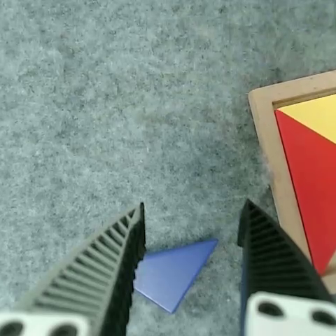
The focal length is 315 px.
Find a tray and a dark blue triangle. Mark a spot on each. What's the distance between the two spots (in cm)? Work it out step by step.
Tray: pixel (261, 120), depth ≈ 18.8 cm
Dark blue triangle: pixel (172, 272), depth ≈ 17.9 cm
Offset across the image ≈ 10.2 cm
Depth offset = 18.8 − 17.9 = 0.9 cm
Straight-line distance = √(offset across the image² + depth offset²) = √(10.2² + 0.9²) = 10.2 cm
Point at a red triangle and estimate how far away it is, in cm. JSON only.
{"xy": [329, 190], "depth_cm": 17.9}
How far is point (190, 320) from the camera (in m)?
0.185
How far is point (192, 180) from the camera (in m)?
0.190
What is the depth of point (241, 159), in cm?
19.0
